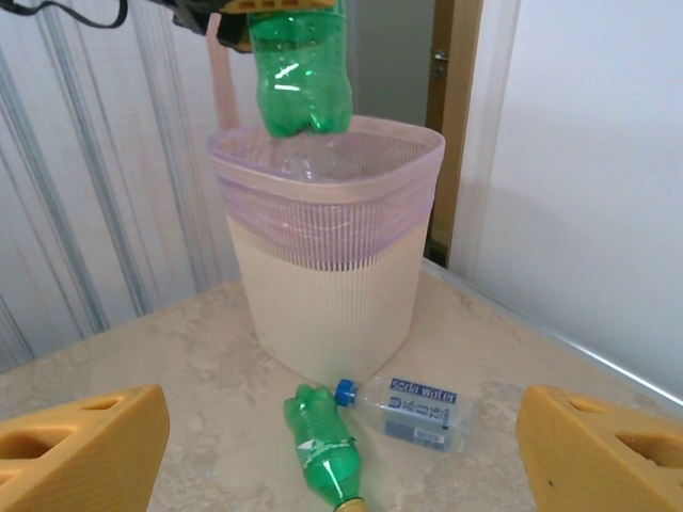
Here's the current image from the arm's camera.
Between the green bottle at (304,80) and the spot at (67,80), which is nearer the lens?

The green bottle at (304,80).

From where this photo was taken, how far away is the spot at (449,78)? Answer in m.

The camera is 0.742 metres from the spot at (449,78).

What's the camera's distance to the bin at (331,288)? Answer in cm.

Somewhere near 46.1 centimetres.

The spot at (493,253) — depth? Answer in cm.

The spot at (493,253) sits about 79.2 centimetres away.

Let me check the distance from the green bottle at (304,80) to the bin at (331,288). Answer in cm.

~25.3 centimetres

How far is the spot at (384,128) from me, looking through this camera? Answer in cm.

Close to 58.6 centimetres.

